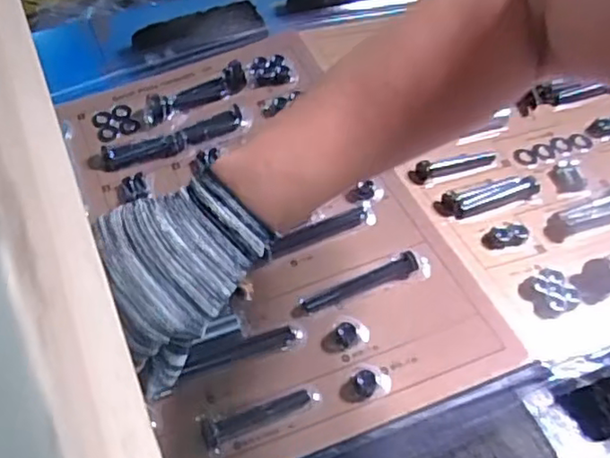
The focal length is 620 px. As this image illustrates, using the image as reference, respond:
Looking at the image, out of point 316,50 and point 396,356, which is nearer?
point 396,356

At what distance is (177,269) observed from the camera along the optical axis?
1.145ft

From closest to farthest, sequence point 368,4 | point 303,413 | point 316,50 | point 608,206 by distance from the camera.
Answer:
point 303,413, point 608,206, point 316,50, point 368,4

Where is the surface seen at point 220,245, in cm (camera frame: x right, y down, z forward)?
(-5.0, 1.0, 36.2)

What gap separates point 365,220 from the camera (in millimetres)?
543

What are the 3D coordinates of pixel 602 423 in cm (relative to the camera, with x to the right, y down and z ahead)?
(20.1, 13.5, 50.1)

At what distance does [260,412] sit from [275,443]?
0.072ft

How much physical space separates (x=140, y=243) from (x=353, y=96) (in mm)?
149

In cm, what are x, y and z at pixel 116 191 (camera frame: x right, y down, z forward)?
(-16.9, -3.3, 54.1)

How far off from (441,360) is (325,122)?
20.7cm

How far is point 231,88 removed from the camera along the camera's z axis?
60.4 cm

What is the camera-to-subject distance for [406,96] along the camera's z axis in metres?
0.365

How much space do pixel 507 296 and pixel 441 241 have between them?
6.2 centimetres

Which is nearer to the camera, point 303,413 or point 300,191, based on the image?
point 300,191

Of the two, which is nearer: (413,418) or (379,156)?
(379,156)

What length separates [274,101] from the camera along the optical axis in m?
0.593

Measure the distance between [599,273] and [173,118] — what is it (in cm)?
37.3

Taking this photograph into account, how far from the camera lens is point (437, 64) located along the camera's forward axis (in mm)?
365

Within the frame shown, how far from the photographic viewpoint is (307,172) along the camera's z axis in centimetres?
36.9

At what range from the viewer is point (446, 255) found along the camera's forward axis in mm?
530

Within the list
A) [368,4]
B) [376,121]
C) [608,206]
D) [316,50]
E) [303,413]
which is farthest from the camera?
[368,4]

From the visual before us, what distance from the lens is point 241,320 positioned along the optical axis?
47.3 cm

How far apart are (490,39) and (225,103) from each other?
11.73 inches
